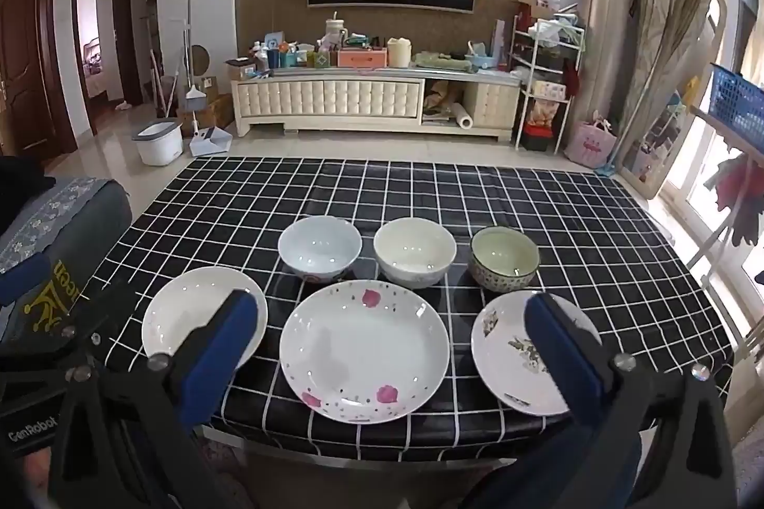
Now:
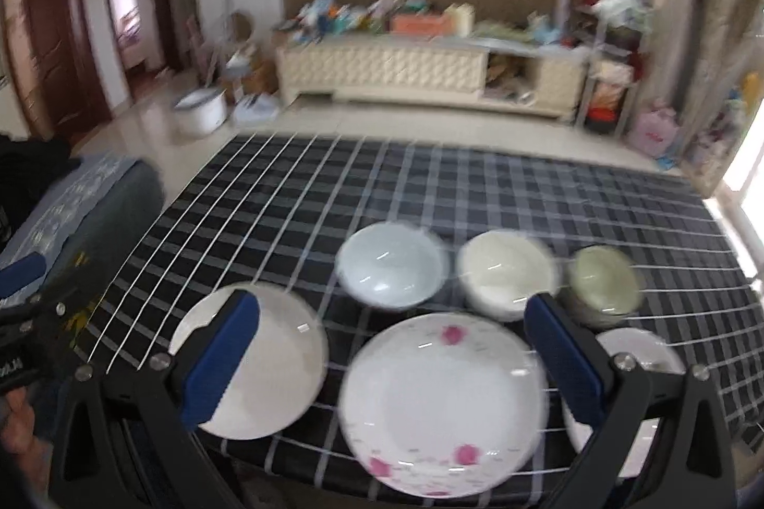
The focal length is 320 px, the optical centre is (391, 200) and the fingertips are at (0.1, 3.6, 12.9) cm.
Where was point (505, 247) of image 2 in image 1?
[416, 230]
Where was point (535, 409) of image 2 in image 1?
[446, 358]
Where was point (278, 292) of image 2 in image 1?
[229, 272]
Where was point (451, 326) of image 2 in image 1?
[369, 290]
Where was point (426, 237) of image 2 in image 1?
[349, 226]
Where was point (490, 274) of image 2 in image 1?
[404, 251]
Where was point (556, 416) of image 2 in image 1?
[466, 365]
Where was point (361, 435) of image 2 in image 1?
[294, 374]
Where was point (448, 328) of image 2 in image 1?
[366, 292]
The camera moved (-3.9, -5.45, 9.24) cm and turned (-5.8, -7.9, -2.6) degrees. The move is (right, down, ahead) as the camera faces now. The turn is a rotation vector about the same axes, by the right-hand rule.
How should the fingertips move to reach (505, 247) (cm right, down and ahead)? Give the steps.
Same point in image 1: (416, 230)
Lens distortion: too large to triangulate
Depth ≈ 35.6 cm
Right of the camera ≈ 13.3 cm
Down from the camera ≈ 5.5 cm
Offset = (right, down, depth) - fingertips = (13.3, 5.5, 35.6) - (0.1, 3.6, 12.9) = (13.2, 1.9, 22.7) cm
Between the fingers? no
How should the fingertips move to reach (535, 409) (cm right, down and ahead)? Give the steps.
Same point in image 1: (446, 358)
Lens distortion: too large to triangulate
Depth ≈ 22.1 cm
Right of the camera ≈ 13.0 cm
Down from the camera ≈ 18.8 cm
Offset = (right, down, depth) - fingertips = (13.0, 18.8, 22.1) - (0.1, 3.6, 12.9) = (12.9, 15.2, 9.2) cm
Between the fingers? no
